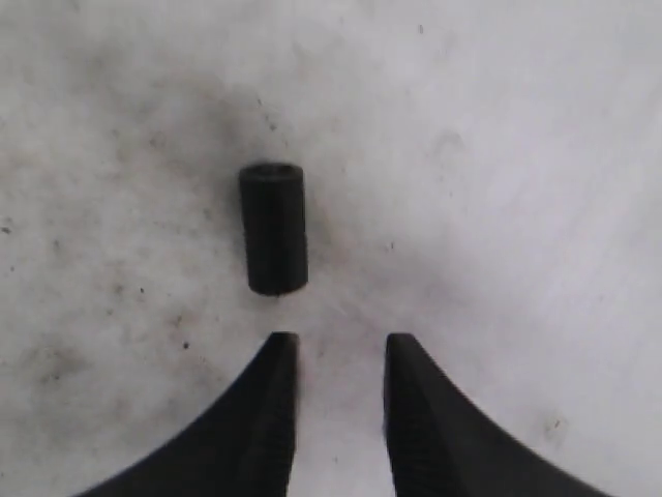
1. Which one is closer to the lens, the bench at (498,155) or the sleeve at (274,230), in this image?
The sleeve
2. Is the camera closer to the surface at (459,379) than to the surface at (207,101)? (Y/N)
N
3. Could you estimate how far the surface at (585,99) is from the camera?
About 8.0 inches
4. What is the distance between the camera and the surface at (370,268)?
About 7.0 inches
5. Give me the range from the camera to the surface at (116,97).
About 5.0 inches
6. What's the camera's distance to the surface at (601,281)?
About 9.5 inches
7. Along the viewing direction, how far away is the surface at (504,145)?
About 7.5 inches
